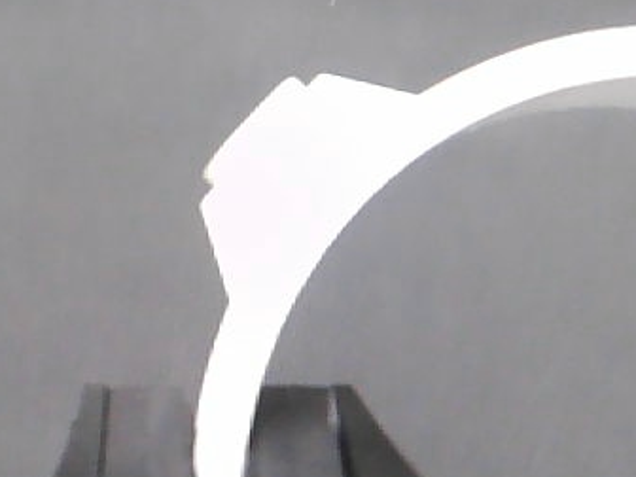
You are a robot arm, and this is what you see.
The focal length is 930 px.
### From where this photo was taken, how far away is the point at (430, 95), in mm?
~124 mm.

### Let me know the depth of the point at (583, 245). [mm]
~607 mm.

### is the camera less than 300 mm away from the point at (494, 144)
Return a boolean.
False

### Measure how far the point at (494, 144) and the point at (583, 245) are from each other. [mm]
~103 mm.

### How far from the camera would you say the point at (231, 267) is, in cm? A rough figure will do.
~13 cm.

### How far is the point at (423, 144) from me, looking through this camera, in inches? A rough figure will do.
~5 in.

